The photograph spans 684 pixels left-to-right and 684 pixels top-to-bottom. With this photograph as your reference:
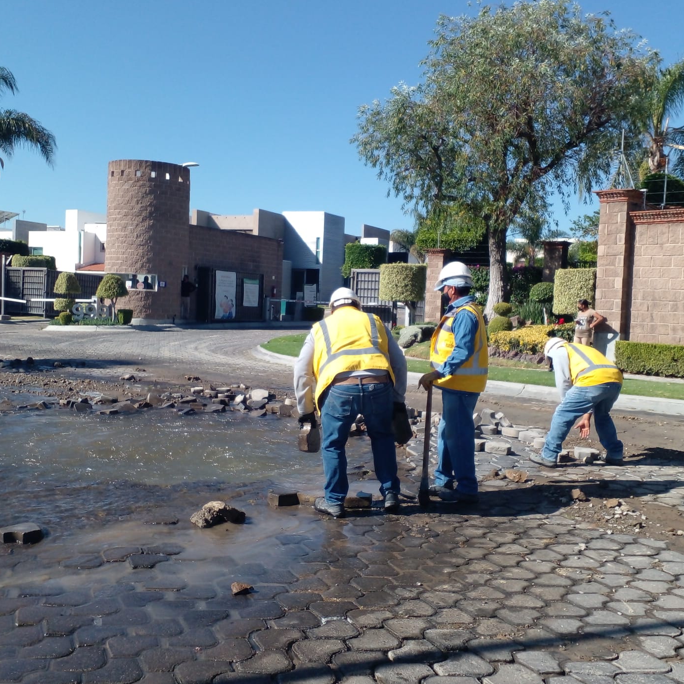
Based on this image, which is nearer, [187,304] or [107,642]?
[107,642]

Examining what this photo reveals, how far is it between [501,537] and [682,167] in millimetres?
29211

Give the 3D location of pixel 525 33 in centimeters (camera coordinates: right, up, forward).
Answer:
(543, 912, 2189)

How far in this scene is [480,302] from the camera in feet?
89.2

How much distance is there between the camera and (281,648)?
131 inches

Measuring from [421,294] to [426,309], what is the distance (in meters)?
0.60

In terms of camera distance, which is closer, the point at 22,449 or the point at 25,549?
the point at 25,549

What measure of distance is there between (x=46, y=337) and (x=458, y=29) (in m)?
16.4

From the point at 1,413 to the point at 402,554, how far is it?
263 inches

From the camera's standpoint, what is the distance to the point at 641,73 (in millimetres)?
22069

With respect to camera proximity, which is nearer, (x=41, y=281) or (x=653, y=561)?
(x=653, y=561)

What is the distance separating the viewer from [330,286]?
5624cm

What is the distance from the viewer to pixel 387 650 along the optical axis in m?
3.34

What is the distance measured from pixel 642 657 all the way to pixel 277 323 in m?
35.2

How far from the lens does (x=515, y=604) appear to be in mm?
3935

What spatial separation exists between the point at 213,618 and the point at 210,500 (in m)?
2.29

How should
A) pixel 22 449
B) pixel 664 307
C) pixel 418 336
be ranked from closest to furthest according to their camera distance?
pixel 22 449 → pixel 664 307 → pixel 418 336

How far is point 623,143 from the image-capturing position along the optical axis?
21.1m

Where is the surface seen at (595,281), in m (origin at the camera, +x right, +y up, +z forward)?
(6.73, 1.62, 19.63)

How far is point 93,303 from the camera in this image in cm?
3012

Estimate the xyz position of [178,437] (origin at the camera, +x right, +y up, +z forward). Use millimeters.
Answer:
(-1837, -1074, 8318)

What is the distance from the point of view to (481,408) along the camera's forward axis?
11.8m

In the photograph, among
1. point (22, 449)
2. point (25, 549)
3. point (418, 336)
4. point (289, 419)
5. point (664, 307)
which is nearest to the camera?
point (25, 549)
